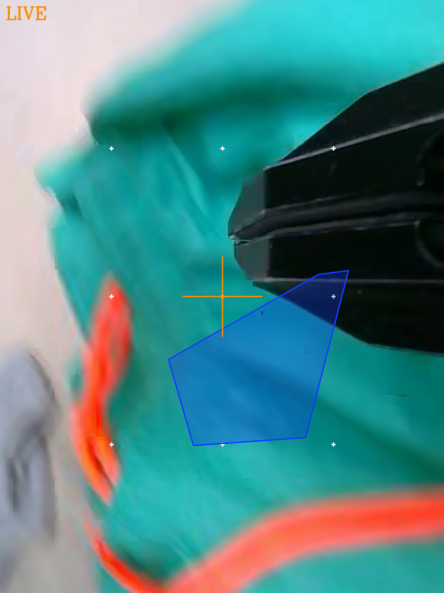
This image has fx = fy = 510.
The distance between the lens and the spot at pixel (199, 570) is 6 in.
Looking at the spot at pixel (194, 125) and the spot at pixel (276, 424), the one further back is the spot at pixel (194, 125).
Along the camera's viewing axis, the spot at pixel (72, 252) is 9 in out.
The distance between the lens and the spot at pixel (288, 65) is 6 in.
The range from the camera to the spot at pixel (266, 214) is 3 in.
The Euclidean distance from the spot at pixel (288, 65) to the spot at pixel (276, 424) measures 4 in.
